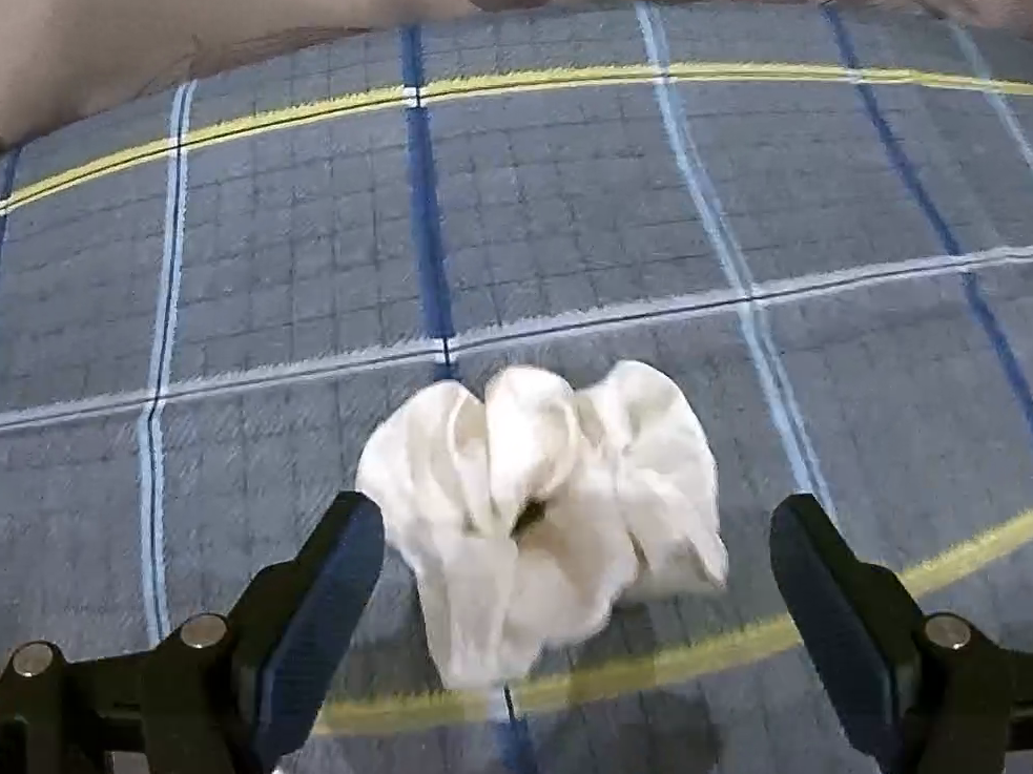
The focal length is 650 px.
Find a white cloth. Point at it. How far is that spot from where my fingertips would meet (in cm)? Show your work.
Where the fingertips would meet: at (572, 489), depth ≈ 13.1 cm
White cloth: at (617, 462), depth ≈ 15.5 cm
Forward = object depth - fingertip depth = 15.5 - 13.1 = 2.4 cm
Right of the fingertips ≈ 1.1 cm
Down from the fingertips ≈ 0.0 cm
Straight-line distance = √(forward² + right² + down²) = √(2.4² + 1.1² + 0.0²) = 2.6 cm
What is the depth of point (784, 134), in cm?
25.9
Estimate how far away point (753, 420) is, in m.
0.198
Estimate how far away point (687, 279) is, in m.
0.222
